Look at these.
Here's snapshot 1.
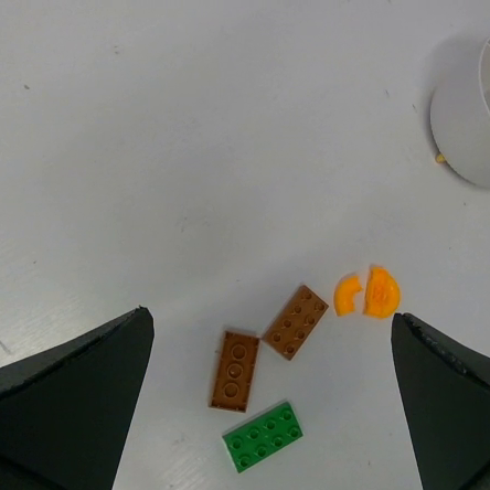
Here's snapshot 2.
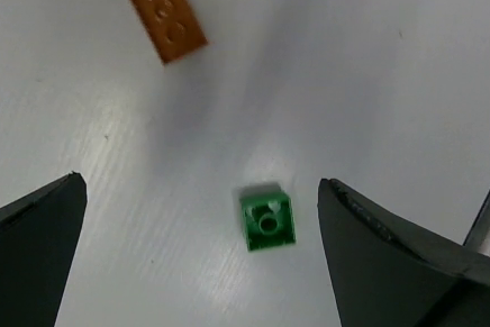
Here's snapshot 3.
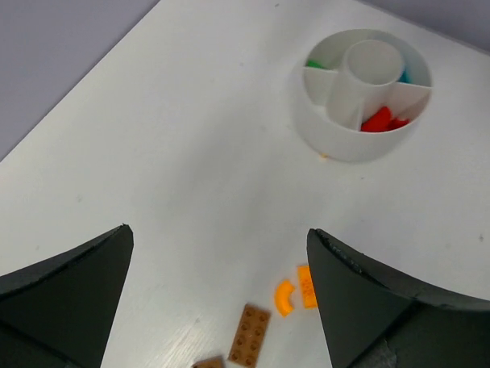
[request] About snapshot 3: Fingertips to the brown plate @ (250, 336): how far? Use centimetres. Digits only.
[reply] 25.6
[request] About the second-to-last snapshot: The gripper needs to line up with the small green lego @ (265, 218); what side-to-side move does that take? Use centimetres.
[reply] right 3.7
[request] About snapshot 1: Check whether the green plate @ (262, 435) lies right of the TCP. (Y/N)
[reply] N
